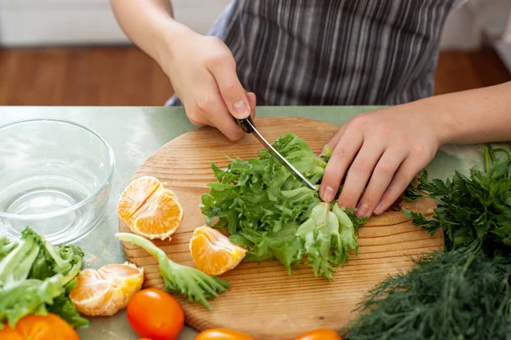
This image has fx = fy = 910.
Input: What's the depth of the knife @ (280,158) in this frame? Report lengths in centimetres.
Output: 80.9cm
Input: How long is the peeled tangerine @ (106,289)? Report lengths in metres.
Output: 0.061m
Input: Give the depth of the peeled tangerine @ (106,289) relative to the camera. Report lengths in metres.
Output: 0.724m
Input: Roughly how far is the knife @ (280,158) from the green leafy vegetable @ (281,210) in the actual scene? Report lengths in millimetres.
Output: 63mm
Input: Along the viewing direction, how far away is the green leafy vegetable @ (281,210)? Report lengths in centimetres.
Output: 76.3cm
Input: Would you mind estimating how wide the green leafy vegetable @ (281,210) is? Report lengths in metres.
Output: 0.139m
